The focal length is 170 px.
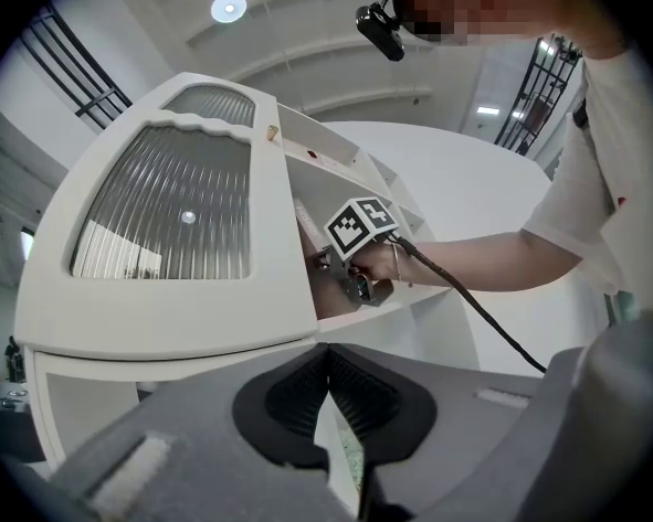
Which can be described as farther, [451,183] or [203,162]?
[451,183]

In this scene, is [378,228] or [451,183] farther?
[451,183]

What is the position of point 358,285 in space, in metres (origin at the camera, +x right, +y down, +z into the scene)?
(0.055, 0.042, 0.280)

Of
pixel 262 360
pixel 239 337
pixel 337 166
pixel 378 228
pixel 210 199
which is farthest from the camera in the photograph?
pixel 337 166

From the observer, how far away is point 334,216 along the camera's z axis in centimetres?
24.8

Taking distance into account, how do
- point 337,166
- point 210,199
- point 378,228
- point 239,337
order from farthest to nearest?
point 337,166, point 378,228, point 210,199, point 239,337

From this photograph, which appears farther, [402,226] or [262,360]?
[402,226]

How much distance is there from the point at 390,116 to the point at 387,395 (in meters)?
4.551

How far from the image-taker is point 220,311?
117 mm

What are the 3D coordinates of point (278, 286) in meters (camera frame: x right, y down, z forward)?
(-0.046, 0.025, 0.157)

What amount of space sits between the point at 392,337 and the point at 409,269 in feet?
2.122

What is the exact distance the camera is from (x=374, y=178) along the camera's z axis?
0.576 meters

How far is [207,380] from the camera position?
5.7 cm

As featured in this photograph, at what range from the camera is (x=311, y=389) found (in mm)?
83

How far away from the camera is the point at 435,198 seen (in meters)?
0.862

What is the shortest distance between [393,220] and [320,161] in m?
0.230

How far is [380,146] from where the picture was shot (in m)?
1.181

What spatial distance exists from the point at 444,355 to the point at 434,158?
4.203 ft

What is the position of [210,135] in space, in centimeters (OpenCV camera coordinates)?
(-18.0, -19.9, 19.3)

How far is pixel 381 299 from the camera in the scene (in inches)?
11.06

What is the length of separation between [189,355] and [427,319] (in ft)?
2.753

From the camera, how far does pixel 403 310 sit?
0.762 metres

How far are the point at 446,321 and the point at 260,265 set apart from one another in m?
0.786
